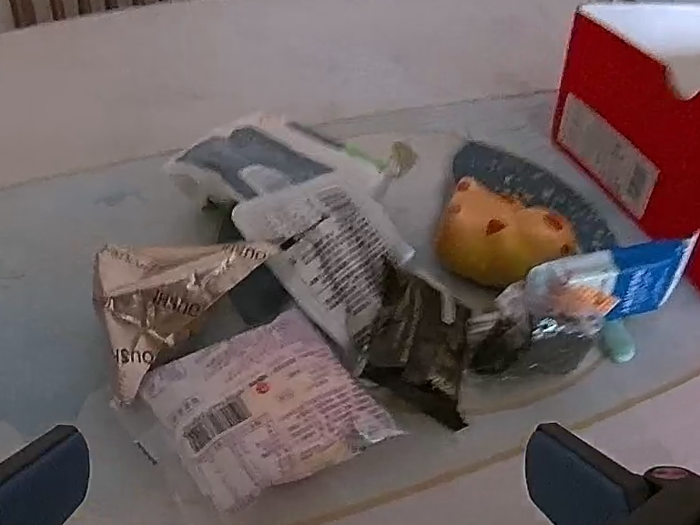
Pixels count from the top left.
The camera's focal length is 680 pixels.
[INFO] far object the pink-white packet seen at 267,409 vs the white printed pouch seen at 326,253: white printed pouch
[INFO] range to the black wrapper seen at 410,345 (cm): 28.9
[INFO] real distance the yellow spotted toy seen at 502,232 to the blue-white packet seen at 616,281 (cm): 6.3
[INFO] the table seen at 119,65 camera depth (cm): 57.4
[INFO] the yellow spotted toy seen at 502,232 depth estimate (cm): 33.5
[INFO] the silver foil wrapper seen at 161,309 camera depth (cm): 30.0
